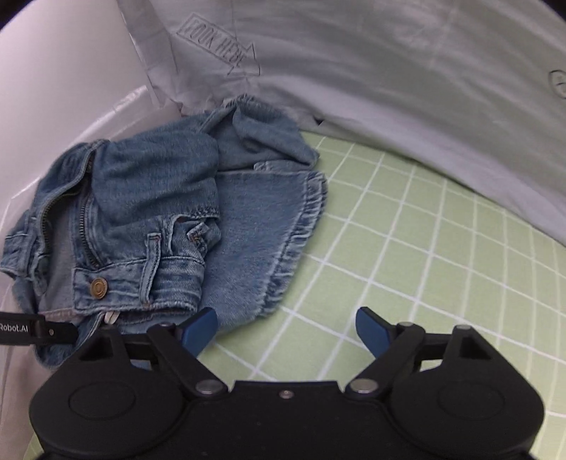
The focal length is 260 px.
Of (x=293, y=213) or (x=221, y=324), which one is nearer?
(x=221, y=324)

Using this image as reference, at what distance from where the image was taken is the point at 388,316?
16.3cm

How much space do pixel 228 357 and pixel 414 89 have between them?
274 mm

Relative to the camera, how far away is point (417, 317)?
0.160 metres

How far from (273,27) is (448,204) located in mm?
267

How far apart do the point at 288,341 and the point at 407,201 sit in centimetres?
16.3

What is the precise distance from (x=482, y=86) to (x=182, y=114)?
0.410 metres

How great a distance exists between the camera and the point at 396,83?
20.3 cm

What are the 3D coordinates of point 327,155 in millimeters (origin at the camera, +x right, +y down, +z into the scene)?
(43, -99, 275)

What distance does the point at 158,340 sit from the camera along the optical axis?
2.92 inches

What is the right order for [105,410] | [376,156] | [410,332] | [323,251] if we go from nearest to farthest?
[105,410], [410,332], [323,251], [376,156]

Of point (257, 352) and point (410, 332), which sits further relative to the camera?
point (257, 352)

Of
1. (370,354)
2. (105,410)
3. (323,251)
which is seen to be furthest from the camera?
(323,251)

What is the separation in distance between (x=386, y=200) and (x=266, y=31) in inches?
9.30

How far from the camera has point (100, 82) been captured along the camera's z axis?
0.910 ft

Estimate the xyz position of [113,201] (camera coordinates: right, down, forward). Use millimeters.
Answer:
(-138, -35, 171)

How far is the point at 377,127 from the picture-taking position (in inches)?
9.79

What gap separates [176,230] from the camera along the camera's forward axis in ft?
0.576

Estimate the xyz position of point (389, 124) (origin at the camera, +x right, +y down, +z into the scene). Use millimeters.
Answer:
(106, -126, 240)

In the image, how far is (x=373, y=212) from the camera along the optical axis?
0.721 feet

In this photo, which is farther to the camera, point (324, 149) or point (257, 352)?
point (324, 149)

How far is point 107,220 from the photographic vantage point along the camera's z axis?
16.9 centimetres

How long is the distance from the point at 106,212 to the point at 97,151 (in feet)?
0.206
